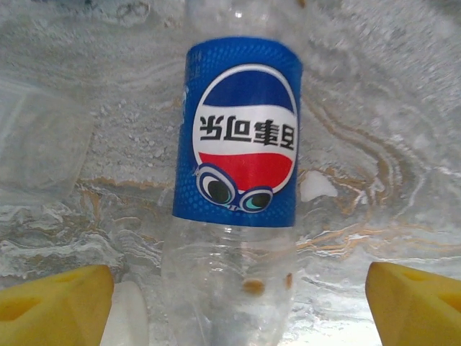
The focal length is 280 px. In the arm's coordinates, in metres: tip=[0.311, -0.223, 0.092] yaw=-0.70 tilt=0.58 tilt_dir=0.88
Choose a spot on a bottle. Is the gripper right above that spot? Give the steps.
Bottle: pixel (229, 255)
Spot straight below the gripper: (238, 249)
Gap right in the image ≈ -0.006 m
Gap up in the image ≈ -0.004 m
Image right, in the arm's axes = (cos(yaw), sin(yaw)) = (cos(-0.70), sin(-0.70)) = (0.765, -0.644)
Image up, in the arm's axes = (-sin(yaw), cos(yaw)) = (0.644, 0.765)
Move = gap right · image right + gap up · image up = -0.006 · (0.765, -0.644) + (-0.004) · (0.644, 0.765) = (-0.007, 0.001) m
Target = tip + move = (0.311, -0.223) + (-0.007, 0.001) = (0.304, -0.222) m
Length of the move = √((-0.007)² + 0.001²) = 0.007 m
Lined up (within 0.02 m)? 0.007 < 0.02, so yes
